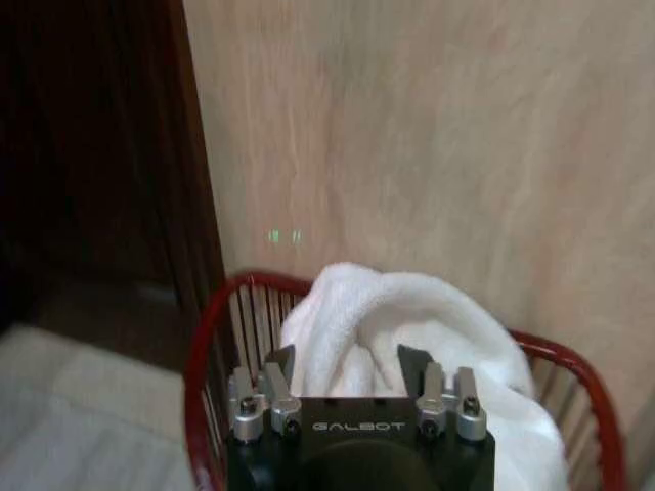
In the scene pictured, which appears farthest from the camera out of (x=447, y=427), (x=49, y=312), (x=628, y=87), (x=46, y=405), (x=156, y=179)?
(x=49, y=312)

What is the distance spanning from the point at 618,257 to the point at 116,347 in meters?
0.901

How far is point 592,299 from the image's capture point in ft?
1.006

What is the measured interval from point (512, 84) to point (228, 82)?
0.817 feet

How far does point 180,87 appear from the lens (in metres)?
0.327

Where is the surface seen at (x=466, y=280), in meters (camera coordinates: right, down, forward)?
(0.138, 0.022, 0.333)

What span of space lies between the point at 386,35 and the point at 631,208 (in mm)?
227

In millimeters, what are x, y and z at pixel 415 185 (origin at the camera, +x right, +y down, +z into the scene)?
(80, -46, 309)

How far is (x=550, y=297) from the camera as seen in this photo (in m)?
0.317

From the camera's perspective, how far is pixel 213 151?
35.4 cm

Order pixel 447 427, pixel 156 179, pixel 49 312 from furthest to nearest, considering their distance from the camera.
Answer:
pixel 49 312
pixel 156 179
pixel 447 427

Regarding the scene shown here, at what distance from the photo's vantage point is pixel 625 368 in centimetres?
32.1

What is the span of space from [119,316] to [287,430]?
0.727 m

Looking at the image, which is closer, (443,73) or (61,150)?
(443,73)

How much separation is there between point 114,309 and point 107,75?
0.391 meters

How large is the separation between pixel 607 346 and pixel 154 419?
717mm

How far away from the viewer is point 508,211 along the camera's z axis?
0.296m

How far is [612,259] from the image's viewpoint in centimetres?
28.7

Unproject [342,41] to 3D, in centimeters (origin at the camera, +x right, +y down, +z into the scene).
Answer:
(1.1, -13.2, 27.6)

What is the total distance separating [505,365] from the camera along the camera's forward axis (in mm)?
293

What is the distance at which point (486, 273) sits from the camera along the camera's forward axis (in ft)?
1.066

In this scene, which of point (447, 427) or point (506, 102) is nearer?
point (447, 427)

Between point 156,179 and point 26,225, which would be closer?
point 156,179
